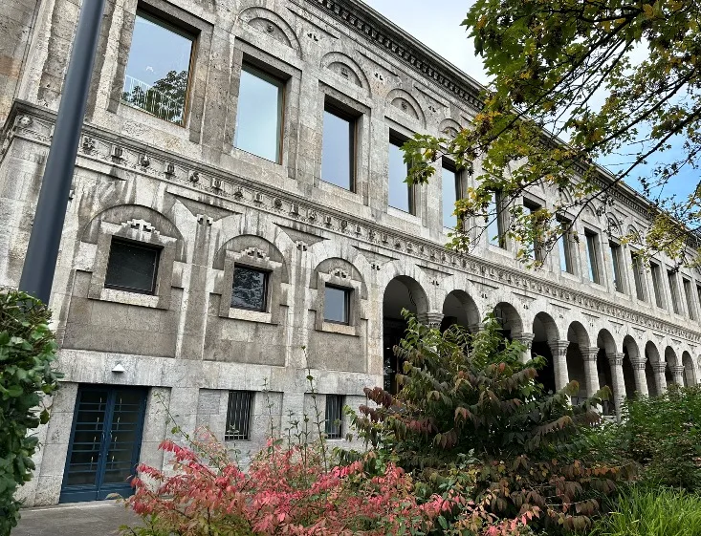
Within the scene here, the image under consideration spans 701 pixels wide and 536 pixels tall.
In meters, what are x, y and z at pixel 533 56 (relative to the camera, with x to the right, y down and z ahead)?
(2.40, -2.78, 6.21)

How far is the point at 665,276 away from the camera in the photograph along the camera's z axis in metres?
29.6

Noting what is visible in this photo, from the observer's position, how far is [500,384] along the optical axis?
5.62 metres

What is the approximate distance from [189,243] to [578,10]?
8124 millimetres

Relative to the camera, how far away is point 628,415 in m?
9.63

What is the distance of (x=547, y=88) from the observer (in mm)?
6566

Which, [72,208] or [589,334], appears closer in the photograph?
[72,208]

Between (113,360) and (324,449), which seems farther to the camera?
(113,360)

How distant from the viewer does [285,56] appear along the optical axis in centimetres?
1295

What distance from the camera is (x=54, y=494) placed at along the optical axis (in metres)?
7.84

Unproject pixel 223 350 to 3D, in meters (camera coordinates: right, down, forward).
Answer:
(-2.77, 1.79, 10.27)

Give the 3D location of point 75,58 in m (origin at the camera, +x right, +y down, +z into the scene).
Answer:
(-2.71, -2.06, 4.66)

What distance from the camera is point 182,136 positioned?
35.2ft

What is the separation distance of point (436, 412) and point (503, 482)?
1102 millimetres

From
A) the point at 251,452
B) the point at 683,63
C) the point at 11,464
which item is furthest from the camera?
the point at 251,452

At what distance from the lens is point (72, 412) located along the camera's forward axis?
8227mm

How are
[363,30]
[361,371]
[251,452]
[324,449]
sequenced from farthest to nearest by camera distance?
1. [363,30]
2. [361,371]
3. [251,452]
4. [324,449]

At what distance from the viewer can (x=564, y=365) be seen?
19.1 m

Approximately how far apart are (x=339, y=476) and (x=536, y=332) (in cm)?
2196

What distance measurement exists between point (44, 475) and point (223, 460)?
4923 mm

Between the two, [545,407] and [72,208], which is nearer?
[545,407]

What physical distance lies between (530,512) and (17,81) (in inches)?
471

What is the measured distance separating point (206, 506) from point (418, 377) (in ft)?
10.1
